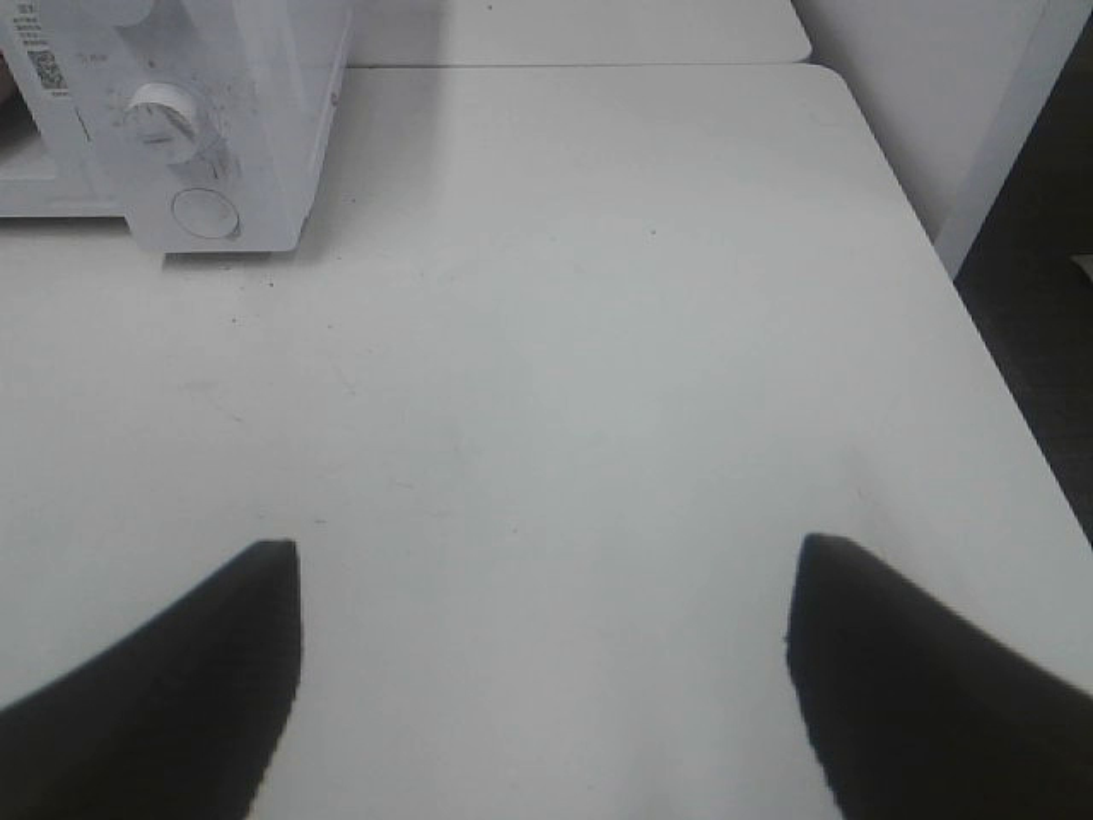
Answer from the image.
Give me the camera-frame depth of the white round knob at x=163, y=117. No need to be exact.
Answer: About 43 centimetres.
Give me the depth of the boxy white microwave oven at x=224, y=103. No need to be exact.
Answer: About 44 centimetres.
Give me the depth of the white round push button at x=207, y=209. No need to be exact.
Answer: About 49 centimetres.
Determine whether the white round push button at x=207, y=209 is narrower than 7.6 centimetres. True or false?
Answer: true
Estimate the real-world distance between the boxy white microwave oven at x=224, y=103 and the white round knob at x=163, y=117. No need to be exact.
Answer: They're about 3 centimetres apart.
